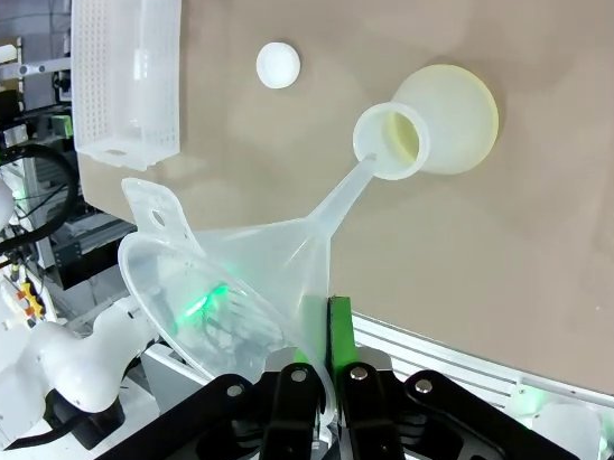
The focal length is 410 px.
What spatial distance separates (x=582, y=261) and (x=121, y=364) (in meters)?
0.733

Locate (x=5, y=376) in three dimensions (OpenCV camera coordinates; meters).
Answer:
(-0.517, 0.255, 0.522)

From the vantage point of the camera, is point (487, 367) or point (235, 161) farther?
point (487, 367)

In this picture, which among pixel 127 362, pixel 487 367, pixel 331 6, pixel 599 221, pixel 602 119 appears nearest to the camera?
pixel 602 119

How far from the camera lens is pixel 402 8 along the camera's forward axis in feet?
1.146

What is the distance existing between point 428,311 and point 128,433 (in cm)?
261.8

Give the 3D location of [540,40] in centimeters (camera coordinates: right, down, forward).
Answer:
(21.1, -17.0, 29.5)

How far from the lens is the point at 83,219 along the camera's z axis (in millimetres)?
1878

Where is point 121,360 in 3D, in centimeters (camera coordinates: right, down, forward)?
(-34.3, 24.4, 66.8)

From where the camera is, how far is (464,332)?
1.427ft

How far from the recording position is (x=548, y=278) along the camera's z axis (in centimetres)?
36.3

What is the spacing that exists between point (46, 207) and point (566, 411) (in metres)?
1.876

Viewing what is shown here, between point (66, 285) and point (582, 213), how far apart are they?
2601 millimetres

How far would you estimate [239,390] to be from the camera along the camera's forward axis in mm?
100

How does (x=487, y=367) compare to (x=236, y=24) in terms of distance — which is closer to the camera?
(x=236, y=24)

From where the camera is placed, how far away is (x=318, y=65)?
0.418 meters

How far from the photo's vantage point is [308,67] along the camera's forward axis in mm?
426

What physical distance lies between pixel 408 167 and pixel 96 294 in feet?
10.749

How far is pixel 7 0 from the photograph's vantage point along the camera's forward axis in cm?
253.7

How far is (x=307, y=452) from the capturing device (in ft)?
0.257

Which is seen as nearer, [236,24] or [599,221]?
[599,221]

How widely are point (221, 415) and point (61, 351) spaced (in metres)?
0.664

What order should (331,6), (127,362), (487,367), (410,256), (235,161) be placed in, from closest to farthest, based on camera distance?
(331,6) → (410,256) → (235,161) → (487,367) → (127,362)
